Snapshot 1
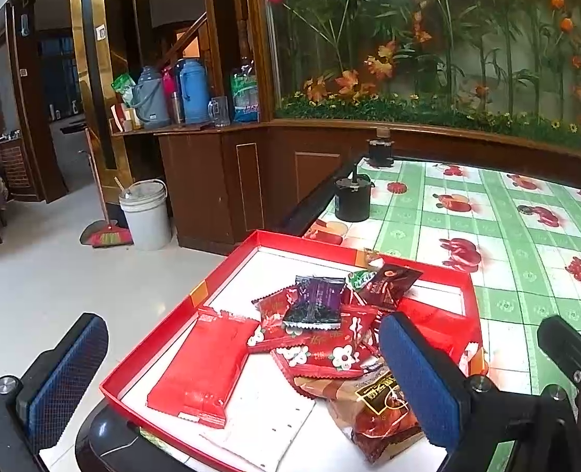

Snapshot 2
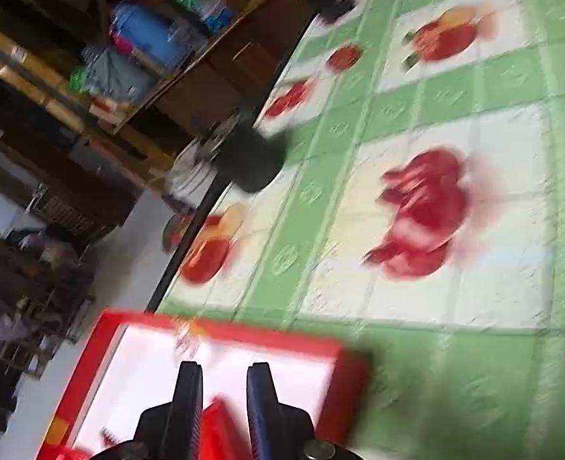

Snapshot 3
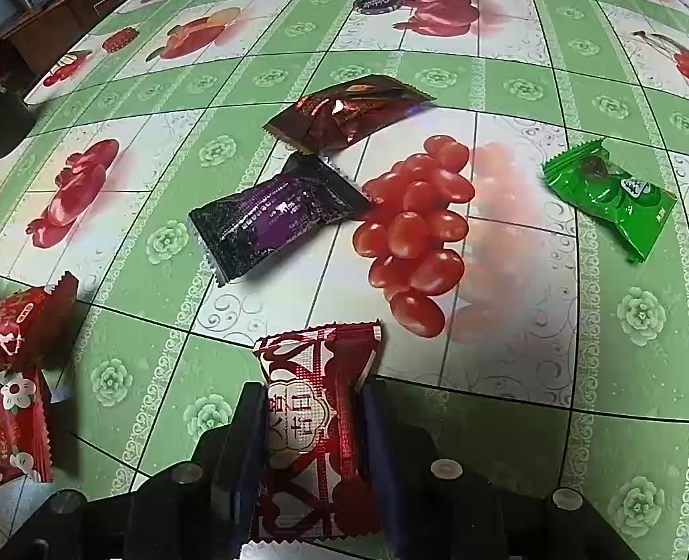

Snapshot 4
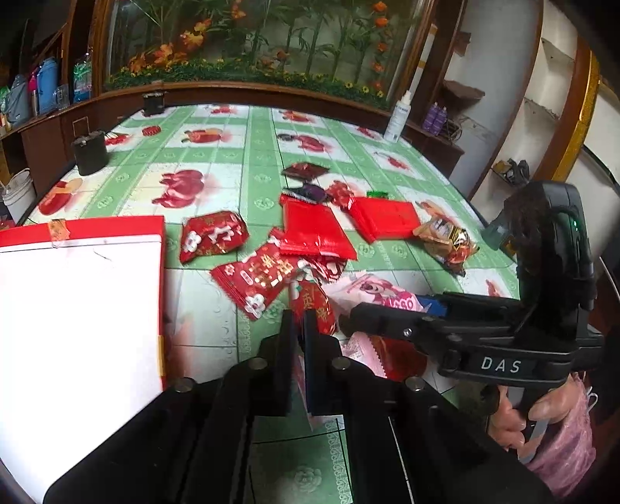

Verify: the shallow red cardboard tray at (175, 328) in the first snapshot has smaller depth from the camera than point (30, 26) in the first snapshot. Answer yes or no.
Yes
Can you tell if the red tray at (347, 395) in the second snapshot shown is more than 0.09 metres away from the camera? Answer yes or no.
Yes
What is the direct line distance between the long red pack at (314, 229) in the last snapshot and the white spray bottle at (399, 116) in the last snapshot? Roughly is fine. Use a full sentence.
The long red pack at (314, 229) in the last snapshot and the white spray bottle at (399, 116) in the last snapshot sit about 0.6 metres from each other.
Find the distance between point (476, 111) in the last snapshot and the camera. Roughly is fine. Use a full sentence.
The camera is separated from point (476, 111) in the last snapshot by 1.1 metres.
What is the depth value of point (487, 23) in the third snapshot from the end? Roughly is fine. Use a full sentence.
Measured from the camera, point (487, 23) in the third snapshot from the end is 0.3 metres away.
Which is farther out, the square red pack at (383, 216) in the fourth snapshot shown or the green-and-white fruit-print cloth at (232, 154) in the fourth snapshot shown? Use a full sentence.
Depth comparison of the square red pack at (383, 216) in the fourth snapshot shown and the green-and-white fruit-print cloth at (232, 154) in the fourth snapshot shown: the farther is the green-and-white fruit-print cloth.
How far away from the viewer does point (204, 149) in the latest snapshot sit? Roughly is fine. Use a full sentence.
Point (204, 149) in the latest snapshot appears at a camera distance of 0.3 metres.
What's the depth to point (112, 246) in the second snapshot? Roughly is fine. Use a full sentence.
The camera is separated from point (112, 246) in the second snapshot by 3.5 metres.
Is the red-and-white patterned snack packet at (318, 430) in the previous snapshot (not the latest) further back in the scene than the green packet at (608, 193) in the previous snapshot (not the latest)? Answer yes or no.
No
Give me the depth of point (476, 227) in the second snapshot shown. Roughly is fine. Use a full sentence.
The depth of point (476, 227) in the second snapshot shown is 0.2 metres.
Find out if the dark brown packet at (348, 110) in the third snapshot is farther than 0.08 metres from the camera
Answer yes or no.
Yes
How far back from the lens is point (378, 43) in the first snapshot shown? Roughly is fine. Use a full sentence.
The range from the camera to point (378, 43) in the first snapshot shown is 1.2 metres.
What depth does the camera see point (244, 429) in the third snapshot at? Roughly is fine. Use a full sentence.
From the lens, point (244, 429) in the third snapshot is about 0.1 metres away.
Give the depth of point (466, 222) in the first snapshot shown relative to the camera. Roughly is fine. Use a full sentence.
Looking through the camera, point (466, 222) in the first snapshot shown is about 0.5 metres away.
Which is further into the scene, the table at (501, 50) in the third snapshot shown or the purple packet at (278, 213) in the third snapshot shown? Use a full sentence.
Checking the table at (501, 50) in the third snapshot shown against the purple packet at (278, 213) in the third snapshot shown, the farther from the camera turns out to be the table.
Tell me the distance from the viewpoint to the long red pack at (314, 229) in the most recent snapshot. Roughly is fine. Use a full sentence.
The depth of the long red pack at (314, 229) in the most recent snapshot is 0.2 metres.
